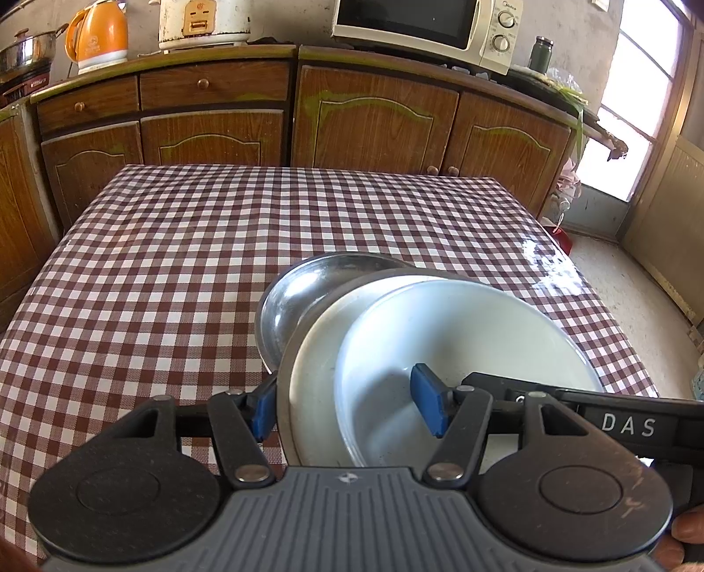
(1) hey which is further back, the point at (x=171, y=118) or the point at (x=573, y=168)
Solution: The point at (x=573, y=168)
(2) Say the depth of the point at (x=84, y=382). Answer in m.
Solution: About 0.244m
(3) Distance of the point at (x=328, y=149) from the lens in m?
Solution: About 0.732m
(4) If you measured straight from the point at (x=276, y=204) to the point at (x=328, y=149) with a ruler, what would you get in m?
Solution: About 0.312m
